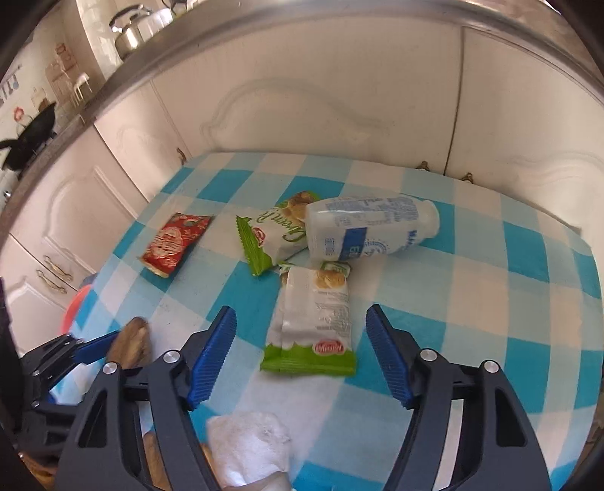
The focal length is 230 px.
> Depth to the spot at pixel (200, 130), please. No need to be exact. Don't use digits.
Thirty centimetres.
> How far does the spot at pixel (181, 184) sit from the white plastic bottle at (372, 232)? No need to be exact. Don't use digits.
Twenty-seven centimetres.
> how far the green-and-white biscuit wrapper at (276, 234) from the spot at pixel (200, 130)
No need to be exact. Don't use digits.
Twenty-six centimetres.
> Depth reading at the green-and-white biscuit wrapper at (276, 234)? No need to be exact. Don't use digits.
Seventeen centimetres.
> what's the gap in depth from the spot at pixel (252, 86) to the spot at pixel (181, 184)
No need to be exact. Don't use digits.
Seven centimetres.
